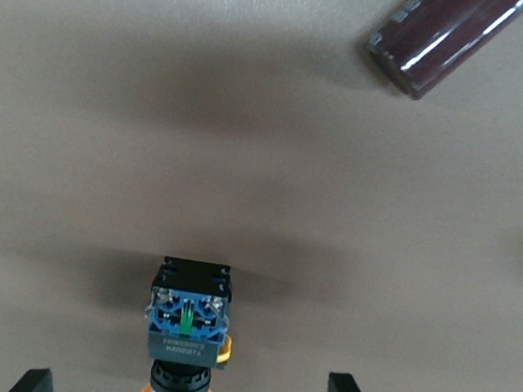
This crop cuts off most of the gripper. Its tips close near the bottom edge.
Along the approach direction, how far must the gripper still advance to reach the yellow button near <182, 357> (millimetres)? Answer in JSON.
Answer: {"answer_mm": 47}
